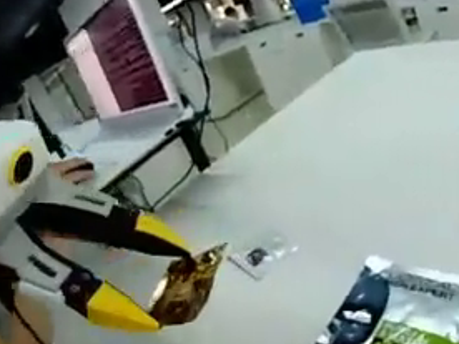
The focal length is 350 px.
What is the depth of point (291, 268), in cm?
35.5
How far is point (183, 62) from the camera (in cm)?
349.5
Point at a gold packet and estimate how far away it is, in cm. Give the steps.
Pixel: (183, 291)
Edges: (168, 325), (199, 254)
Size in pixels = sqrt((199 - 168)**2 + (325 - 254)**2) = 77 px
Physical size ~ 5.4 cm
Depth = focal length * physical size / size in pixels = 350 * 5.4 / 77 = 24.5 cm
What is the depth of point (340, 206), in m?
0.401
